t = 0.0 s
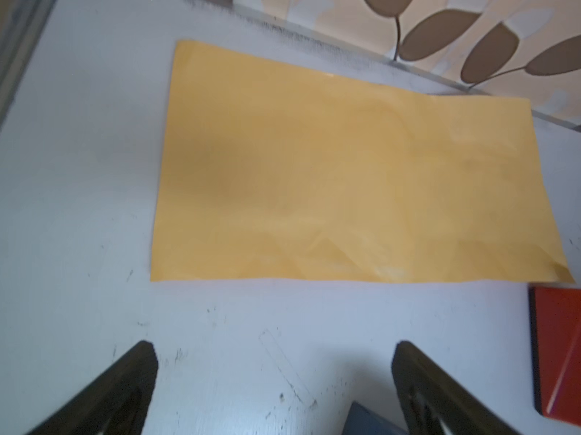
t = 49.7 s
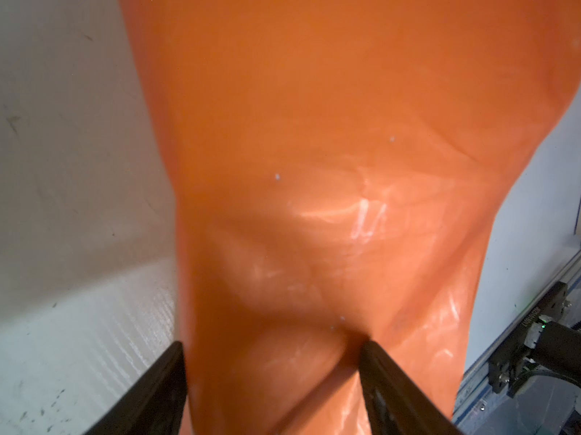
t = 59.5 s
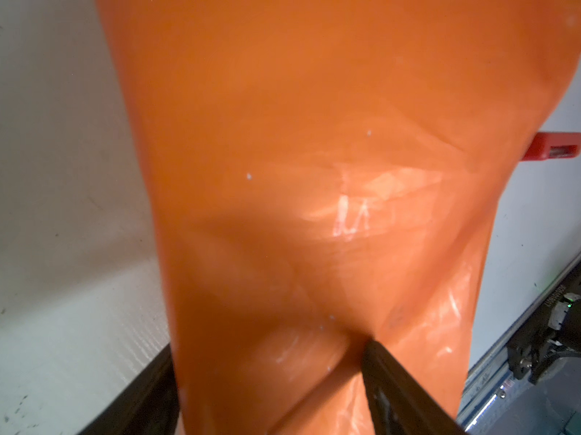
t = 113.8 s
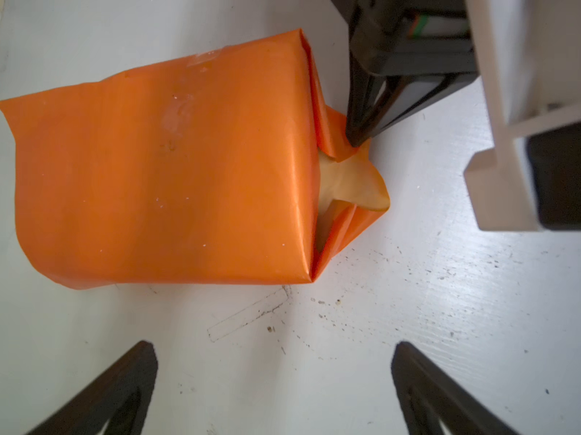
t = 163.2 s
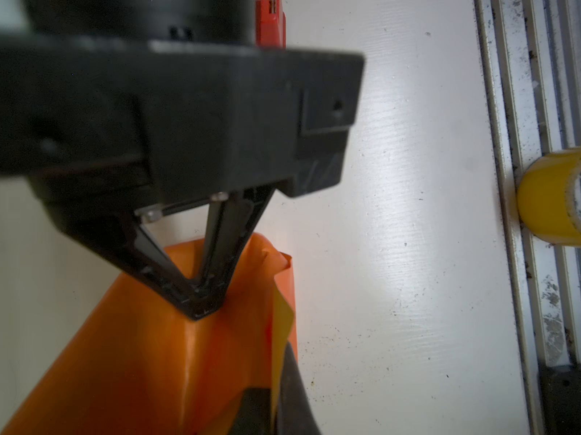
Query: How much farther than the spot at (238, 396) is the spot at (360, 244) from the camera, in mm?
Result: 198 millimetres
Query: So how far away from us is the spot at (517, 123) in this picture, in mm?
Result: 266 millimetres
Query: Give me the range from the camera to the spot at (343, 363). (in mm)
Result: 266 millimetres
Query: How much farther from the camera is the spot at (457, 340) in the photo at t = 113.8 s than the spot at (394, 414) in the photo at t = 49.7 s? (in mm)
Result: 112 millimetres
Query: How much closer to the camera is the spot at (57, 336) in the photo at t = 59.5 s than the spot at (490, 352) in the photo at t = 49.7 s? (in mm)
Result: 246 millimetres
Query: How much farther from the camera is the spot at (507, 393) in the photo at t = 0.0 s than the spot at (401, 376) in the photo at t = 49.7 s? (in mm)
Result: 254 millimetres
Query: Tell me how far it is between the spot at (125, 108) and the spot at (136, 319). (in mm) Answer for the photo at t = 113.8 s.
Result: 188 millimetres
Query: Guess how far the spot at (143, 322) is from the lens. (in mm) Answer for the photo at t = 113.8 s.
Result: 235 millimetres
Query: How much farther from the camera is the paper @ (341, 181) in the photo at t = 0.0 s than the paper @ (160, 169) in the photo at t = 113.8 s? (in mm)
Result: 172 millimetres
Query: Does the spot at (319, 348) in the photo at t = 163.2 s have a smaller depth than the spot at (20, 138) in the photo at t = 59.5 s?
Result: nope
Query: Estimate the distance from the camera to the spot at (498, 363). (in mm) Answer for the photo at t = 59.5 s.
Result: 334 millimetres
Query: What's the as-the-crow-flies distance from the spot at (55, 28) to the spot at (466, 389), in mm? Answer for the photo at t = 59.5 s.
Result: 463 millimetres
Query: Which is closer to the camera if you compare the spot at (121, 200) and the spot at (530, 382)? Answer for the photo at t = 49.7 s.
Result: the spot at (121, 200)
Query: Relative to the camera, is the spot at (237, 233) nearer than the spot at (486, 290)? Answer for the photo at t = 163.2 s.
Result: yep
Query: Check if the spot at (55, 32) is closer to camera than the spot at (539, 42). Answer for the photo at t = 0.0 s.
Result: yep
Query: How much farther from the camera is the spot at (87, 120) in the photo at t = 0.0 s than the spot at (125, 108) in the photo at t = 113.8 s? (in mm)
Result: 86 millimetres
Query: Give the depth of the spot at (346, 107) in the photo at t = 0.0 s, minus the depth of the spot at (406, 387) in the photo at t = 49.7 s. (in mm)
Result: 288 millimetres
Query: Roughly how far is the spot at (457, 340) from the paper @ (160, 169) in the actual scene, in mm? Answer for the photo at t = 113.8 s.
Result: 235 millimetres
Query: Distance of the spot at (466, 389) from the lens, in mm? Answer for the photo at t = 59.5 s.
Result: 312 millimetres
